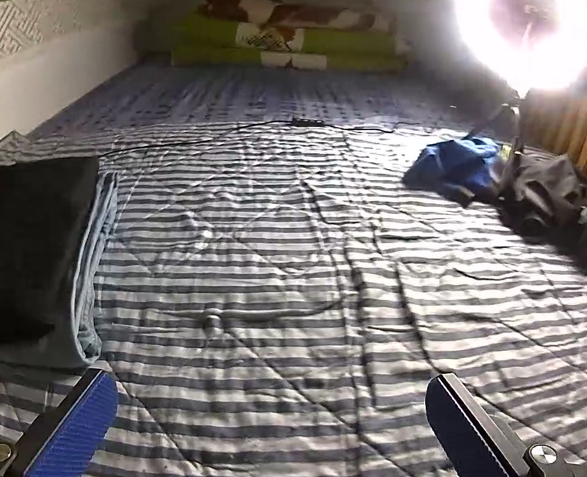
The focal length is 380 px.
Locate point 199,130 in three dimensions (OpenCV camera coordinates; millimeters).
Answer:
(-188, -221, 723)

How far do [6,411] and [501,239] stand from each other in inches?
24.16

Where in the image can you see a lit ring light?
[524, 23]

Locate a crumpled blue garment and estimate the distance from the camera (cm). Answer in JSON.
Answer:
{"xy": [454, 163], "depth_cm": 55.3}

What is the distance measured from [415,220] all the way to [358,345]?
230mm

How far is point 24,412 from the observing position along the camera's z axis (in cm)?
23.7

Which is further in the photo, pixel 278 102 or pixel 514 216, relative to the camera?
pixel 278 102

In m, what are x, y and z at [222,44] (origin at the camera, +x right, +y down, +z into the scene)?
(-0.253, -0.726, 1.252)

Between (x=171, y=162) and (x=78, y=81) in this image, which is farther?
(x=78, y=81)

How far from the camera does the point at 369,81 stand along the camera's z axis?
1.191 metres

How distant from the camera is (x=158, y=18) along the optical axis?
4.901 feet

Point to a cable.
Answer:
[193, 141]

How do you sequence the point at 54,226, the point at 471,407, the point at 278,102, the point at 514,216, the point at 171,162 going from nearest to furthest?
the point at 471,407, the point at 54,226, the point at 514,216, the point at 171,162, the point at 278,102

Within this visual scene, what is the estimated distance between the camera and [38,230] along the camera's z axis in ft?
1.111

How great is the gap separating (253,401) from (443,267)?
0.272 m

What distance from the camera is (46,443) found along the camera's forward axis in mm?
62

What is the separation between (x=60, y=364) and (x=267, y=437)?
0.631ft

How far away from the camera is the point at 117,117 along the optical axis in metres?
0.817

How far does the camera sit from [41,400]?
249 millimetres

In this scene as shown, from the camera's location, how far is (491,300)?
1.250ft

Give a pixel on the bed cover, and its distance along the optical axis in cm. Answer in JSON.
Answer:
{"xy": [301, 334], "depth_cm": 33.7}
